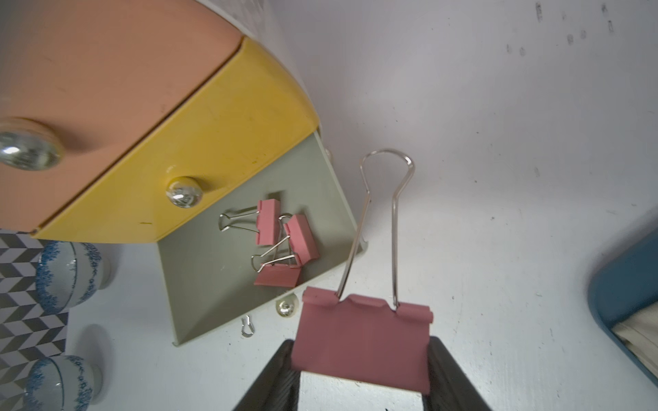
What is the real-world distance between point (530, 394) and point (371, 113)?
0.303 m

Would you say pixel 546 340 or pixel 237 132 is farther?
pixel 546 340

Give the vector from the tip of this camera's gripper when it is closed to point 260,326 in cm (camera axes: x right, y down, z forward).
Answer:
(-10.4, 8.5, 19.9)

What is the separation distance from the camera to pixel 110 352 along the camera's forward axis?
1.252 ft

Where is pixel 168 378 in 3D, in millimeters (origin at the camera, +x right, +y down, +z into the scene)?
(-250, 227, 336)

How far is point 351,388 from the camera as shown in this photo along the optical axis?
0.827 feet

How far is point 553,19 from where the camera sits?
228 millimetres

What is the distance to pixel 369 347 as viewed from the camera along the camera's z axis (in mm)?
79

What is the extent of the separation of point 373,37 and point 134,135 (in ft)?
0.922

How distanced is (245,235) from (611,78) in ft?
1.314

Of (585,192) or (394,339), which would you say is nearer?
(394,339)

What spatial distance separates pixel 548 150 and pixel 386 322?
245mm

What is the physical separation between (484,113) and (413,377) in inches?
10.01

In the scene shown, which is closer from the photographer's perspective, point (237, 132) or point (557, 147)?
point (237, 132)

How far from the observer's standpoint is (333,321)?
0.082 meters

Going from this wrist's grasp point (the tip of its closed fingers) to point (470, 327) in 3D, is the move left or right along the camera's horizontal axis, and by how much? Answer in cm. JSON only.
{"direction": "right", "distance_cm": 12.3}

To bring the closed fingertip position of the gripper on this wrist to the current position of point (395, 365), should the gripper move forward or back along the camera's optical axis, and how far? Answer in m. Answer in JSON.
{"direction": "back", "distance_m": 0.018}

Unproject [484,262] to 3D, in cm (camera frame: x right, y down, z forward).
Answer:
(14.2, 4.5, 22.5)

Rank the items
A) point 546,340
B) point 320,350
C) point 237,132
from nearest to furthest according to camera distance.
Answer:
point 320,350 < point 237,132 < point 546,340

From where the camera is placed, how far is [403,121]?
266mm

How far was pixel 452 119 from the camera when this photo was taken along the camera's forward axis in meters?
0.250

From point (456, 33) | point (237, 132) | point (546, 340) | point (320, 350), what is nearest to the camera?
point (320, 350)

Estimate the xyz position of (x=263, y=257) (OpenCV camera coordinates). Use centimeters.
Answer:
(-9.2, 5.2, 28.2)

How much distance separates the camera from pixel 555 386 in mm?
199

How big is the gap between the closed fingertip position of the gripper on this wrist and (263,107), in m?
0.139

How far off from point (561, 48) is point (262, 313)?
0.421m

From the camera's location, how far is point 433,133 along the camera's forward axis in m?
0.254
